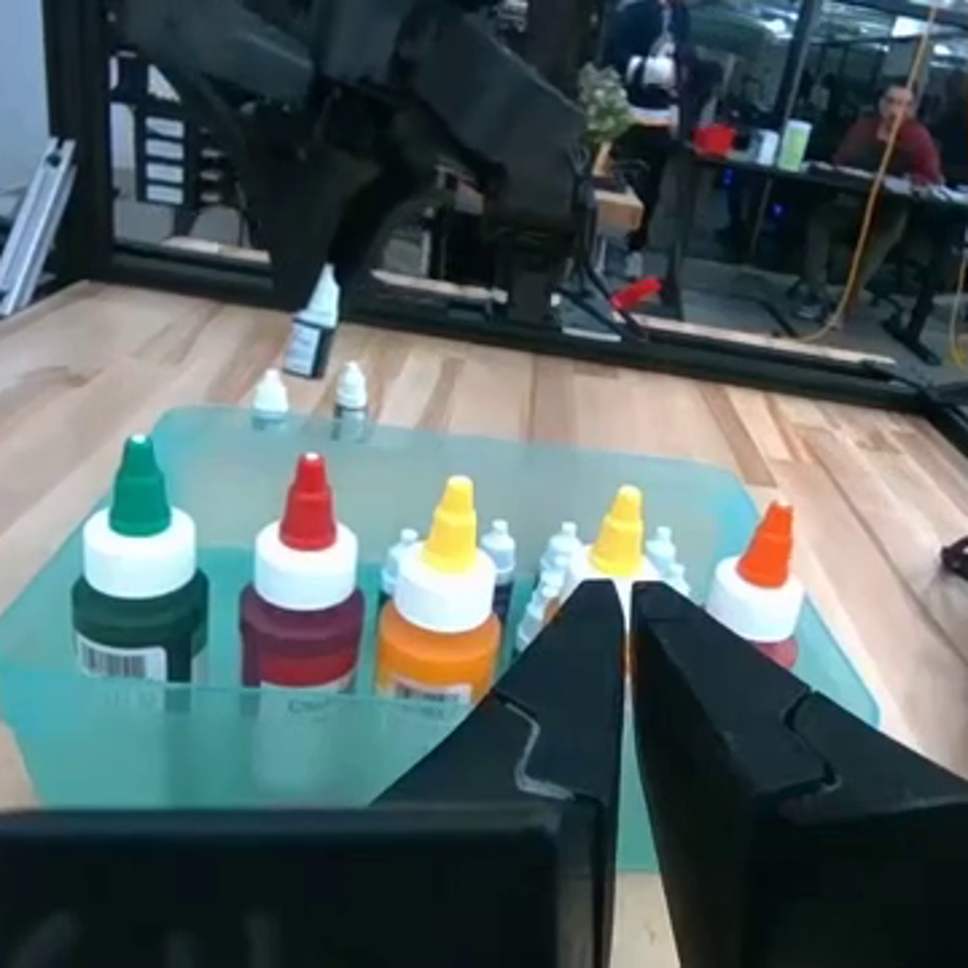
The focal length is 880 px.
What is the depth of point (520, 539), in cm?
40.5
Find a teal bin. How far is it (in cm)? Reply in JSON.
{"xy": [127, 743], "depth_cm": 21.9}
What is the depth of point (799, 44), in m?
3.263
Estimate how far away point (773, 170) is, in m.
3.271
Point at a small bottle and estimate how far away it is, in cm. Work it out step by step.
Location: (141, 592)
Opposite edges: (138, 436), (138, 678)
Size in the image = 678 - 436 = 242 px
Actual size ≈ 6.1 cm
Distance from the camera = focal length · actual size / size in the image = 880 · 6.1 / 242 = 22.2 cm
